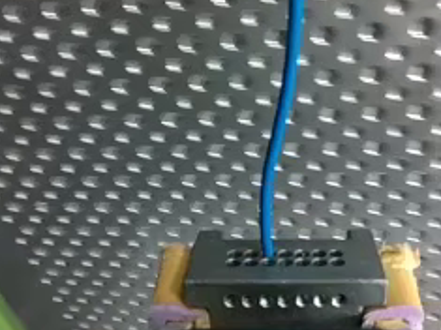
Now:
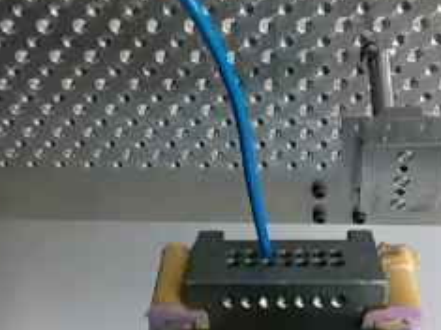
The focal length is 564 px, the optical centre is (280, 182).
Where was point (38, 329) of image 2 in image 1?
out of view
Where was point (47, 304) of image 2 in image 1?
out of view
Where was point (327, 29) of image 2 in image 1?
out of view
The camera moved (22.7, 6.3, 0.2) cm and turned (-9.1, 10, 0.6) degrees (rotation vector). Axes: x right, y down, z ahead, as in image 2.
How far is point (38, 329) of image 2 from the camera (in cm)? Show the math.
In image 1: out of view, so can't triangulate
Depth by eye ≈ 84.0 cm
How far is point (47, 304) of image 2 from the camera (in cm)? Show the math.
In image 1: out of view, so can't triangulate
Depth by eye ≈ 86.6 cm
